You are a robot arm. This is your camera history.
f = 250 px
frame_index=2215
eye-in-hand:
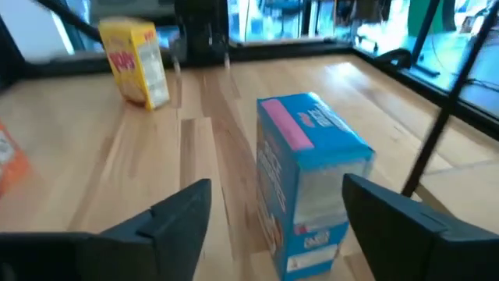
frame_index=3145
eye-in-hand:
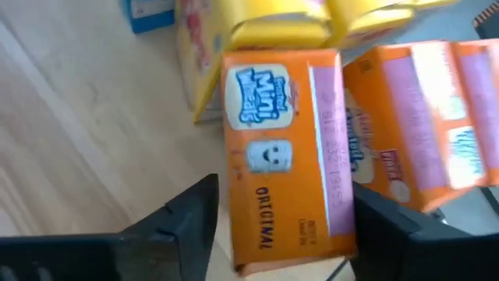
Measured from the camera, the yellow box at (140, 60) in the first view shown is 35.8 centimetres away.
